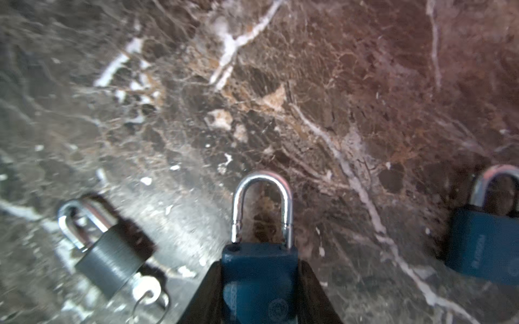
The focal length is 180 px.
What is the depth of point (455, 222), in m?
0.107
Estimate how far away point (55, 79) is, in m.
0.113
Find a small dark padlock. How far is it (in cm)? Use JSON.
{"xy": [110, 262], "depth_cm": 10.6}
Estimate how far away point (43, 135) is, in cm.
11.5
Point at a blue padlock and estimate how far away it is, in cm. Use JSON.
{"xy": [258, 267], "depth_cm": 8.3}
